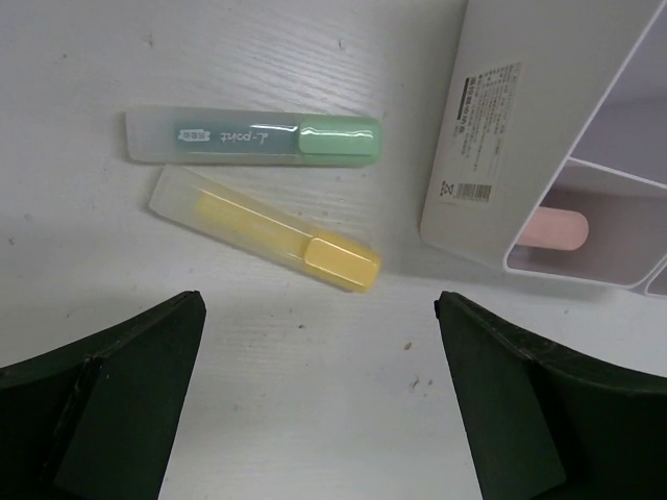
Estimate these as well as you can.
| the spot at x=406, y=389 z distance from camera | 0.255 m |
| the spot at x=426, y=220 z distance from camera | 0.226 m |
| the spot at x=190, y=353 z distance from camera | 0.137 m |
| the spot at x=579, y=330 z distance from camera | 0.299 m |
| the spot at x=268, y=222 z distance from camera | 0.193 m |
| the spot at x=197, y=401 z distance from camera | 0.211 m |
